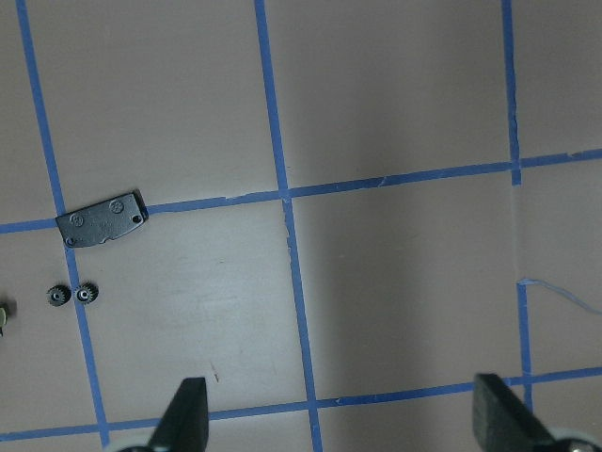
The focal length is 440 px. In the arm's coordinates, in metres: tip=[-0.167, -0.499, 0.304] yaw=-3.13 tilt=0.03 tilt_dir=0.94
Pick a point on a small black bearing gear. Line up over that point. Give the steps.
Small black bearing gear: pixel (57, 296)
Going straight down, the gripper lands at: (319, 244)
Gap right in the image: about -0.283 m
Gap up in the image: about -0.053 m
Image right, in the arm's axes = (cos(yaw), sin(yaw)) = (cos(-3.13), sin(-3.13)) = (-1.000, -0.012)
Image up, in the arm's axes = (-sin(yaw), cos(yaw)) = (0.012, -1.000)
Move = gap right * image right + gap up * image up = -0.283 * (-1.000, -0.012) + (-0.053) * (0.012, -1.000) = (0.282, 0.056) m
New position = tip + move = (-0.167, -0.499) + (0.282, 0.056) = (0.115, -0.443) m
Distance to move = sqrt(0.282^2 + 0.056^2) = 0.288 m
Lined up already (within 0.02 m)? 0.288 >= 0.02, so no
